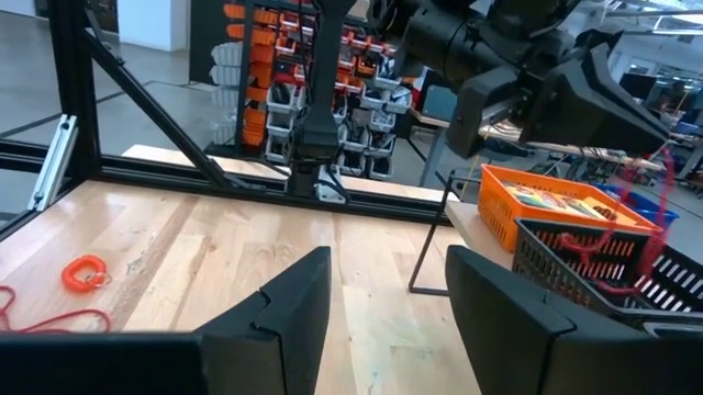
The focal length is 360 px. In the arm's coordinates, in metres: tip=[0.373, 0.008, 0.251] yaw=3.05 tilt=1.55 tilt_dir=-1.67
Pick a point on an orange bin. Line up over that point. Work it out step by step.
Orange bin: at (501, 207)
Spot straight below the gripper: below the picture
Offset right in the picture ≈ 0.153 m
Offset up in the picture ≈ 0.239 m
Picture right, in the arm's axes = (cos(yaw), sin(yaw)) = (cos(3.05), sin(3.05)) = (-0.996, 0.091)
Picture up, in the arm's axes = (-sin(yaw), cos(yaw)) = (-0.091, -0.996)
Move = offset right * picture right + offset up * picture up = 0.153 * (-0.996, 0.091) + 0.239 * (-0.091, -0.996) = (-0.174, -0.224) m
Goal = tip + move = (0.373, 0.008) + (-0.174, -0.224) = (0.199, -0.216) m
Distance to move = sqrt((-0.174)^2 + (-0.224)^2) = 0.284 m
Already lined up (within 0.02 m)? 0.284 >= 0.02, so no
